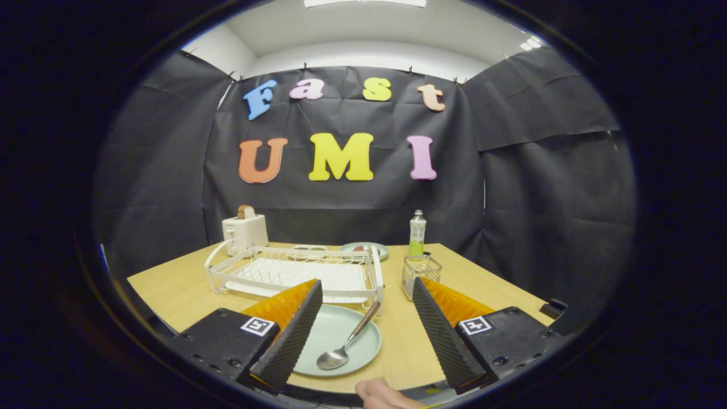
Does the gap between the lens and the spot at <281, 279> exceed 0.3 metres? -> yep
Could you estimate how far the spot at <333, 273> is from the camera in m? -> around 0.483 metres
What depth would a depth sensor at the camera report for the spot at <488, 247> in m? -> around 0.920 metres
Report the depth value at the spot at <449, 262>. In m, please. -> around 0.598 metres
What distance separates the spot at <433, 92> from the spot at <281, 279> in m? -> around 1.470 metres
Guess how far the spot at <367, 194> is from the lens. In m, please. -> around 0.950 metres
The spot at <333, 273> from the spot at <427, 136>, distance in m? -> around 0.968 metres
